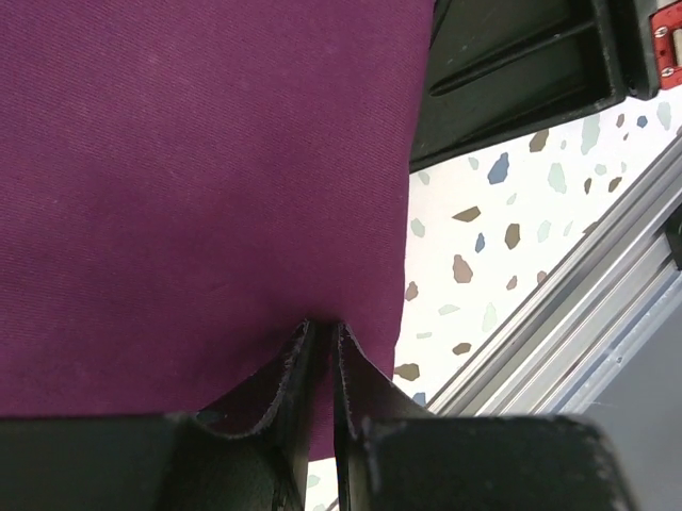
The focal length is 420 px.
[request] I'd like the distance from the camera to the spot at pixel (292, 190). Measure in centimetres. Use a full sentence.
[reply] Relative to the camera, the spot at pixel (292, 190) sits at a depth of 12 cm.
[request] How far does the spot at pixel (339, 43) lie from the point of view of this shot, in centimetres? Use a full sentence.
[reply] Relative to the camera, the spot at pixel (339, 43) sits at a depth of 11 cm.
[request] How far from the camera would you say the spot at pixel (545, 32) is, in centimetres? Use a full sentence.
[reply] In camera coordinates, the spot at pixel (545, 32) has a depth of 12 cm.
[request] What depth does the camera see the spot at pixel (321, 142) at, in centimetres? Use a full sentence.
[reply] From the viewpoint of this photo, the spot at pixel (321, 142) is 12 cm away.
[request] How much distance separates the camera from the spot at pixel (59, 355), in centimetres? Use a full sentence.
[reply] From the viewpoint of this photo, the spot at pixel (59, 355) is 12 cm away.
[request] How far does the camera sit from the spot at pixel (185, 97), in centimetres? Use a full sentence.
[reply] In this image, the depth of the spot at pixel (185, 97) is roughly 11 cm.
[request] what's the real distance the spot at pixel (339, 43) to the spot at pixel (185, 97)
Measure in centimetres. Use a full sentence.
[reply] The direct distance between the spot at pixel (339, 43) and the spot at pixel (185, 97) works out to 4 cm.
